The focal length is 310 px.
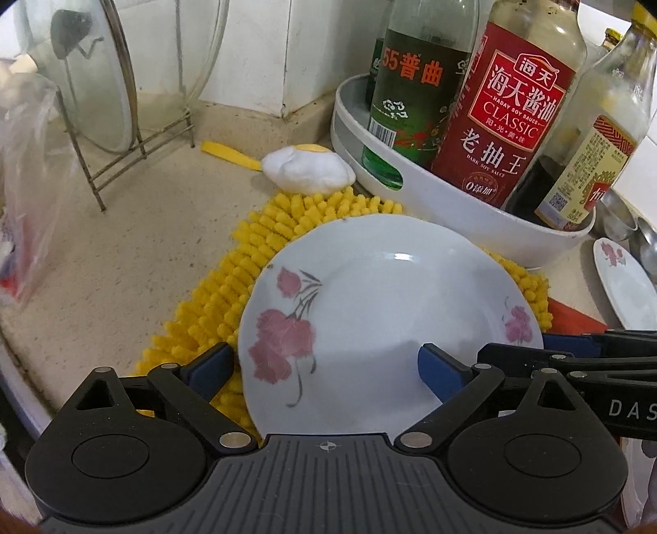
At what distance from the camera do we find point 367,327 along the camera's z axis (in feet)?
0.539

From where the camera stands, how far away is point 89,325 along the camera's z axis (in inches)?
6.26

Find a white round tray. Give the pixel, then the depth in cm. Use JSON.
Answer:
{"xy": [452, 206], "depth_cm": 18.6}

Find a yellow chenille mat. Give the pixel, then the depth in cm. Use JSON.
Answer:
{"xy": [214, 304], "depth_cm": 15.8}

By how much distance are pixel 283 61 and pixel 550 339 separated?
28.0 cm

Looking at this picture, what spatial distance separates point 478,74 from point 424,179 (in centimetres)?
7.9

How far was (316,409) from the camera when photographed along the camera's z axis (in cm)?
13.2

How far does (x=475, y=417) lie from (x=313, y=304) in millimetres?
109

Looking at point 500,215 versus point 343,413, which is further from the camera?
point 500,215

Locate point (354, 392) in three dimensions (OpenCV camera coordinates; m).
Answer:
(0.013, 0.056, 0.142)

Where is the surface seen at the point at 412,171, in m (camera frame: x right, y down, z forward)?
(0.056, -0.069, 0.187)

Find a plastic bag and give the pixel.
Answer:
(25, 206)

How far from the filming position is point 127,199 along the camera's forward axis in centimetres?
22.8

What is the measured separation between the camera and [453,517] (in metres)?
0.036

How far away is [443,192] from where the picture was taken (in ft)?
0.599

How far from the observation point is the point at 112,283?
180 mm

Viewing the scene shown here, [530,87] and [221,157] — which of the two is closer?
[530,87]

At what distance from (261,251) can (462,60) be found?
0.588 feet

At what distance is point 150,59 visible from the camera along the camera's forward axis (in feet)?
0.619

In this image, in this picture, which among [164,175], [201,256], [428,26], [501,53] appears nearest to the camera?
[501,53]
